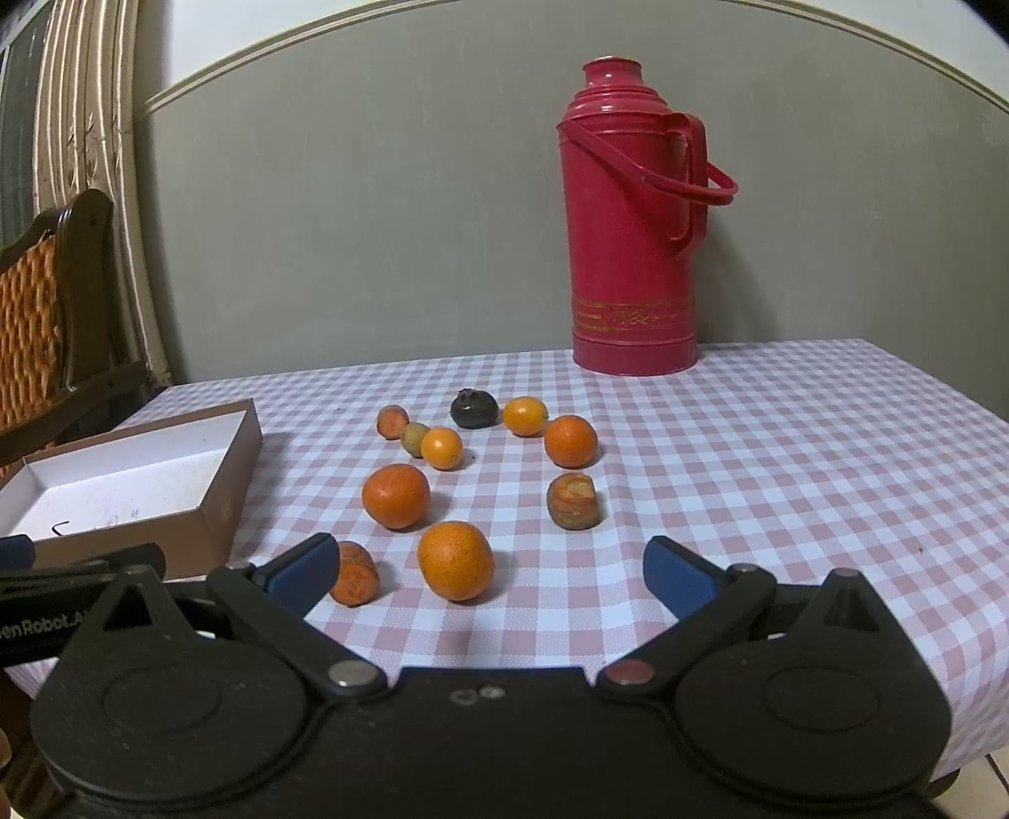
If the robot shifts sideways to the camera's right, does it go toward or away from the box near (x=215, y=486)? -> away from
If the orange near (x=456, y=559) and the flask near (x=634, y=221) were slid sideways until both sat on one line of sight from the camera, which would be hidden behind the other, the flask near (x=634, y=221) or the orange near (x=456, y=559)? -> the flask
